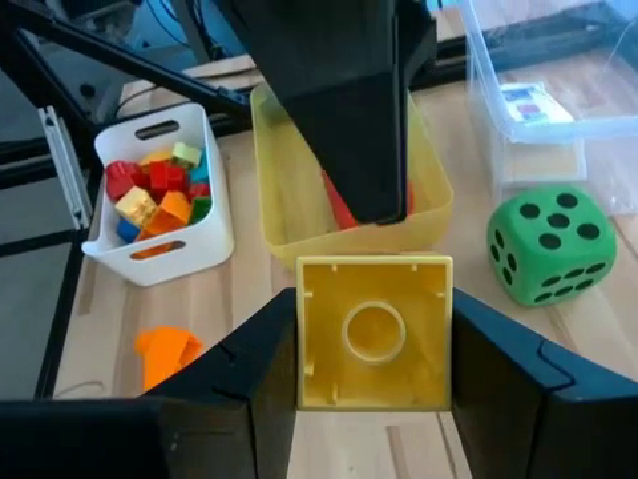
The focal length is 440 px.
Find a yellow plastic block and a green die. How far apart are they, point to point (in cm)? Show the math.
Yellow plastic block: pixel (372, 298), depth ≈ 8.8 cm
Green die: pixel (550, 232), depth ≈ 35.0 cm
Offset across the image ≈ 16.9 cm
Depth offset = 35.0 - 8.8 = 26.2 cm
Distance = √(offset across the image² + depth offset²) = √(16.9² + 26.2²) = 31.2 cm
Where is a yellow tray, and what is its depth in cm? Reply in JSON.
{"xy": [293, 212], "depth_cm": 50.7}
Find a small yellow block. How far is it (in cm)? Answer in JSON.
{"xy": [186, 153], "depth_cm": 52.6}
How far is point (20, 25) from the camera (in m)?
0.451
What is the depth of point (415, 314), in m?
0.087
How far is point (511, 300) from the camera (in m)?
0.405
